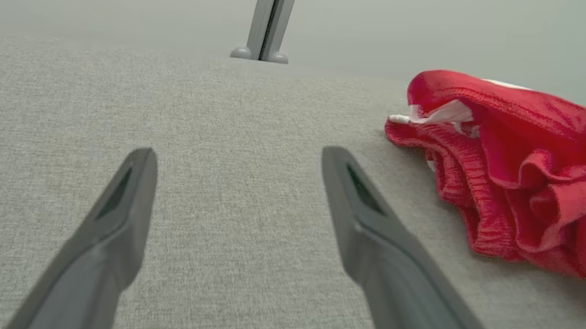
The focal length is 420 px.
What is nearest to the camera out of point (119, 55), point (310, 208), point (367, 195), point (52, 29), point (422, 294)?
point (422, 294)

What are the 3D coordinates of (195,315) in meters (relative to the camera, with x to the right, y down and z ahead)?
(-0.042, 0.064, 0.179)

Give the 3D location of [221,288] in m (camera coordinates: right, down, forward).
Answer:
(-0.033, 0.056, 0.192)

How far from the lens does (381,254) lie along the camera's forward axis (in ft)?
0.250

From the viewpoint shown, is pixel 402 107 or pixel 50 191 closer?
pixel 50 191

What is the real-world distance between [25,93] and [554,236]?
1.078 feet

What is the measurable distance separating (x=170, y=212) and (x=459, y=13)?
80.3cm

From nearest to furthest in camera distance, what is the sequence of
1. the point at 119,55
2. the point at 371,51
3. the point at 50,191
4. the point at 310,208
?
1. the point at 50,191
2. the point at 310,208
3. the point at 119,55
4. the point at 371,51

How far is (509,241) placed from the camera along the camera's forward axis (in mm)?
243

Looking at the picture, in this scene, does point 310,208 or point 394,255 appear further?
point 310,208

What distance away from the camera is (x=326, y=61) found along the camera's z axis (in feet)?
2.719

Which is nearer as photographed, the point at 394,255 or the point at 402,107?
the point at 394,255

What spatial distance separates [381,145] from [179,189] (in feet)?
0.547

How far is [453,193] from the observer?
0.271m

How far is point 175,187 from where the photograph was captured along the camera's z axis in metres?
0.232

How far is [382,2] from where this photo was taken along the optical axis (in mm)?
776

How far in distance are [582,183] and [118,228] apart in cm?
22.7

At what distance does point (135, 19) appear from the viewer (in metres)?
0.666

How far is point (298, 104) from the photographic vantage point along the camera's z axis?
1.162 ft

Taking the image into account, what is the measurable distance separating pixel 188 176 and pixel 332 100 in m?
0.179

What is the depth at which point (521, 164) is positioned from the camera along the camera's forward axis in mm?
235

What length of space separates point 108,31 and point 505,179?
2.126 ft

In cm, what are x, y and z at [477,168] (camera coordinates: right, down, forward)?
(10.7, 0.2, 25.6)
